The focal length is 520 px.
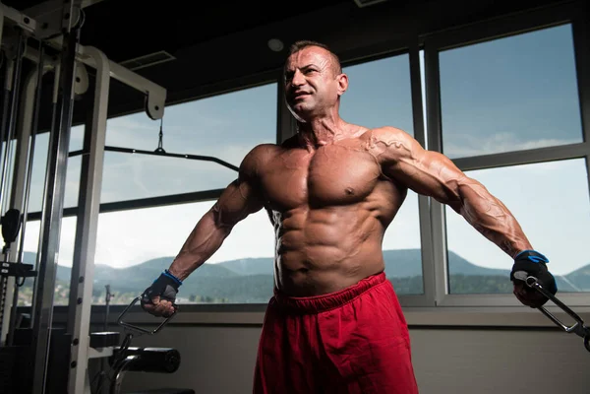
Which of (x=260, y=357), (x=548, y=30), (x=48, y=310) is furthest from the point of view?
(x=548, y=30)

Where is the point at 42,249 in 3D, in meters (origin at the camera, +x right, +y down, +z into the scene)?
(-1.05, 0.22, 2.15)

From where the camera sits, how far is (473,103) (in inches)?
105

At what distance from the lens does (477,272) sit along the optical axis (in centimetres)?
248

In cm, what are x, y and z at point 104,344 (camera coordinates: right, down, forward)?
(-92, 71, 250)

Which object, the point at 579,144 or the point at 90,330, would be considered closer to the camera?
the point at 579,144

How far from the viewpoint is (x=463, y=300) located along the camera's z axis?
7.89 feet

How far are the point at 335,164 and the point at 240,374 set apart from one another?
5.28 ft

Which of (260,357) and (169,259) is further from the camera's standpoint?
(169,259)

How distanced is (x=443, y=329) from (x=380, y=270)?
92 centimetres

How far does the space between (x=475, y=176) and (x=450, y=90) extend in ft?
1.63

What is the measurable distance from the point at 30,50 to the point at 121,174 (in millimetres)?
1172

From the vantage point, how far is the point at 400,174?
1.58 m

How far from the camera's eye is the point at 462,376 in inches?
88.0

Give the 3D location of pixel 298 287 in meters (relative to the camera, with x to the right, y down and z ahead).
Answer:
(0.01, 0.27, 1.54)

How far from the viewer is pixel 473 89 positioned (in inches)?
106

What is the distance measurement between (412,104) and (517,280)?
1624 millimetres

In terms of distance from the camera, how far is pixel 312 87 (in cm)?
167

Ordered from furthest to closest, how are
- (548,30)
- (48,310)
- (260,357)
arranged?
(548,30) → (48,310) → (260,357)

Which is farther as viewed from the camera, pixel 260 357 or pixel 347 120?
pixel 347 120

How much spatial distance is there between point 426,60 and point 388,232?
94 centimetres

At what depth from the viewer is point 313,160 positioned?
167cm

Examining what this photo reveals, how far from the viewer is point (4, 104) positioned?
7.77ft
